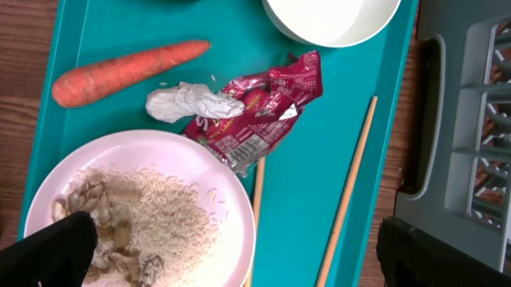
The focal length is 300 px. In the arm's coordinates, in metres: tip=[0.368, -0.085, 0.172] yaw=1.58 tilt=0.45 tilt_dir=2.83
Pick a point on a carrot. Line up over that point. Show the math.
Carrot: at (89, 82)
Spot straight below the gripper: (208, 158)
Offset right in the image ≈ -0.091 m
Offset up in the image ≈ 0.060 m
Image right, in the arm's axes = (cos(yaw), sin(yaw)) = (cos(1.58), sin(1.58)) = (-0.009, 1.000)
Image up, in the arm's axes = (-sin(yaw), cos(yaw)) = (-1.000, -0.009)
Move = offset right × image right + offset up × image up = -0.091 × (-0.009, 1.000) + 0.060 × (-1.000, -0.009) = (-0.059, -0.092) m
Goal = tip + move = (0.368, -0.085) + (-0.059, -0.092) = (0.309, -0.177) m
Length of the move = √((-0.059)² + (-0.092)²) = 0.109 m
Lined up already (within 0.02 m)? 0.109 ≥ 0.02, so no
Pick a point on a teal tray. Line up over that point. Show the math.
Teal tray: at (118, 21)
Spot straight below the gripper: (208, 158)
Offset right in the image ≈ -0.076 m
Offset up in the image ≈ 0.115 m
Image right, in the arm's axes = (cos(yaw), sin(yaw)) = (cos(1.58), sin(1.58)) = (-0.009, 1.000)
Image up, in the arm's axes = (-sin(yaw), cos(yaw)) = (-1.000, -0.009)
Move = offset right × image right + offset up × image up = -0.076 × (-0.009, 1.000) + 0.115 × (-1.000, -0.009) = (-0.114, -0.077) m
Goal = tip + move = (0.368, -0.085) + (-0.114, -0.077) = (0.254, -0.162) m
Length of the move = √((-0.114)² + (-0.077)²) = 0.138 m
Lined up already (within 0.02 m)? 0.138 ≥ 0.02, so no
